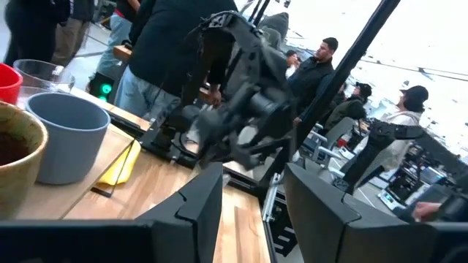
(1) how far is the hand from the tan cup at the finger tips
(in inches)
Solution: about 8.9 in
